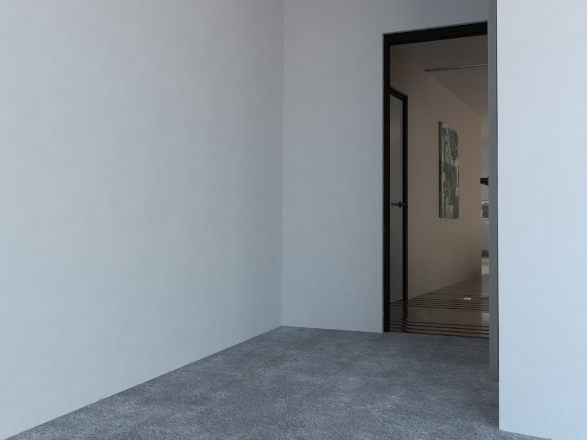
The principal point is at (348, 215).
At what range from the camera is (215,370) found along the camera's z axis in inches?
100

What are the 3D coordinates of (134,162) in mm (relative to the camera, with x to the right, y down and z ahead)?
(-980, -241, 2310)

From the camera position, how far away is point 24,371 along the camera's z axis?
70.4 inches

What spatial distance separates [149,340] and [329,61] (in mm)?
2279

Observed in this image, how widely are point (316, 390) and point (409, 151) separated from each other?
3396mm

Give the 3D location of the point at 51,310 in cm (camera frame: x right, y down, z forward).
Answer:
(-112, 36, 189)

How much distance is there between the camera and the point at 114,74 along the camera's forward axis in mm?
2196

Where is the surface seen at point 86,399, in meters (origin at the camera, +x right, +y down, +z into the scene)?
(-1.06, 0.75, 2.05)

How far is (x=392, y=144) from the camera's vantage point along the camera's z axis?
496cm

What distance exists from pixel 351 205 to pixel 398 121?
1.79 m

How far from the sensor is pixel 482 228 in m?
13.2

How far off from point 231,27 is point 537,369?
8.38 ft

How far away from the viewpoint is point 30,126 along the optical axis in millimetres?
1817

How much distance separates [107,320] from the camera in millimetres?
2150

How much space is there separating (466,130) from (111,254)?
5.88m

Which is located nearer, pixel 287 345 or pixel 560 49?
pixel 560 49

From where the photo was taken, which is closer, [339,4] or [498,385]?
[498,385]

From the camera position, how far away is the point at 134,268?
2302mm

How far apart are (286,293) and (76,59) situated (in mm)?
2185

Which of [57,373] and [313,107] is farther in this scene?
[313,107]

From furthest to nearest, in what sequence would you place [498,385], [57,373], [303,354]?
[303,354], [498,385], [57,373]

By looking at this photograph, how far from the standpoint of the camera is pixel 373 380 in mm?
2401

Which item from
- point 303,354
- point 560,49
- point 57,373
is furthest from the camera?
point 303,354
